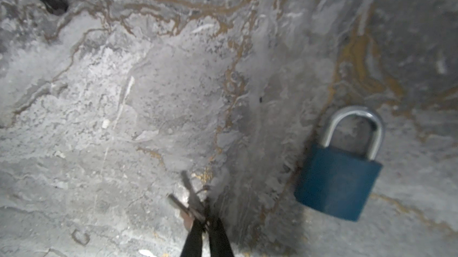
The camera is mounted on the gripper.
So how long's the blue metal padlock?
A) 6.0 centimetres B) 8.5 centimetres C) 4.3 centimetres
C

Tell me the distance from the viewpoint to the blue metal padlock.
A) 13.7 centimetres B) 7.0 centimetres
B

